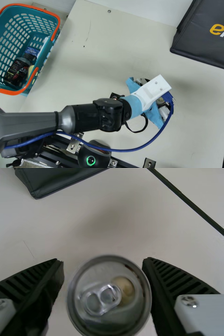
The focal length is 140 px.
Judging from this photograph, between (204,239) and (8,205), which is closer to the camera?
(8,205)

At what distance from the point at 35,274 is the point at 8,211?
243 millimetres

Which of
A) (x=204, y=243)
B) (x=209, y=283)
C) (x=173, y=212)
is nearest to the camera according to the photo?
(x=209, y=283)

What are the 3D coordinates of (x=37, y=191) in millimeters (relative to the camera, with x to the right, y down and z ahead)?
(-155, -119, 278)

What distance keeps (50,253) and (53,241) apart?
2.5cm

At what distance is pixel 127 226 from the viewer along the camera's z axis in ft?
0.916

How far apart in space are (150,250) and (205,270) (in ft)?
0.377

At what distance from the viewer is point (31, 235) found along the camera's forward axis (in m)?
0.250

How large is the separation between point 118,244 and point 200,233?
7.18 inches

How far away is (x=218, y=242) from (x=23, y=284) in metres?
0.351

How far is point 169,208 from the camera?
1.009ft

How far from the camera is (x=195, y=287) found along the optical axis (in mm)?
80

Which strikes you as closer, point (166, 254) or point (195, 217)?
point (166, 254)

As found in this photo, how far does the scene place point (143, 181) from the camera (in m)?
0.328

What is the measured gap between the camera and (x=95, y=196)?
11.69 inches

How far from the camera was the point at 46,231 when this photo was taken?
0.256 meters

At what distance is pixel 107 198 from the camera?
29.9 centimetres

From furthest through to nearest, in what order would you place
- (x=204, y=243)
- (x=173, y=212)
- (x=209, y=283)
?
(x=173, y=212) → (x=204, y=243) → (x=209, y=283)

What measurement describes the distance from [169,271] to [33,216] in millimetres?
268

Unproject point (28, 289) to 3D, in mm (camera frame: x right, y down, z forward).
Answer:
(-50, 24, 81)

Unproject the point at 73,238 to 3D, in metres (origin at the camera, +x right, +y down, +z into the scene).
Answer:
(-0.073, -0.021, 0.256)

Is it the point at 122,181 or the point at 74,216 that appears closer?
the point at 74,216

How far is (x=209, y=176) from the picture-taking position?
1.189 ft
